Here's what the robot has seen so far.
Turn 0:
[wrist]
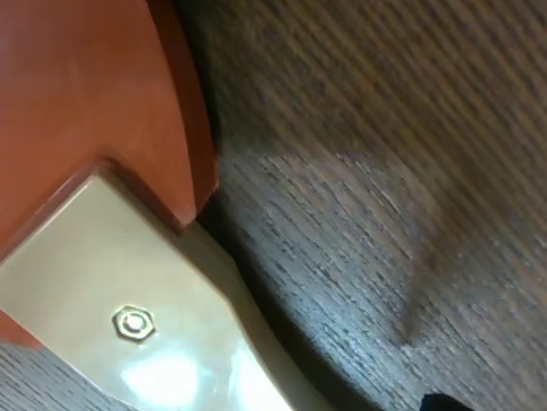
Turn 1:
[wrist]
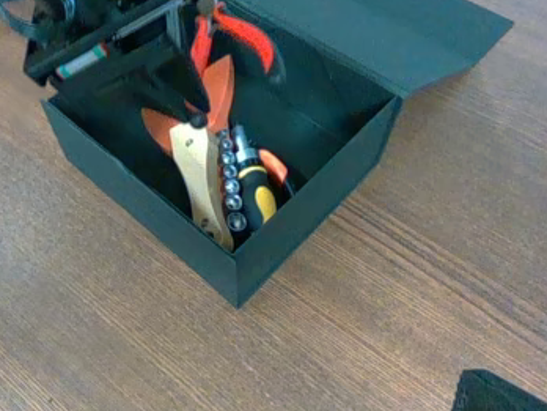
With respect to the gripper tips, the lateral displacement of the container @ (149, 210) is 4.2 cm to the left.
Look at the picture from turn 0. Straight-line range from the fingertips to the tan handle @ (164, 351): 1.2 cm.
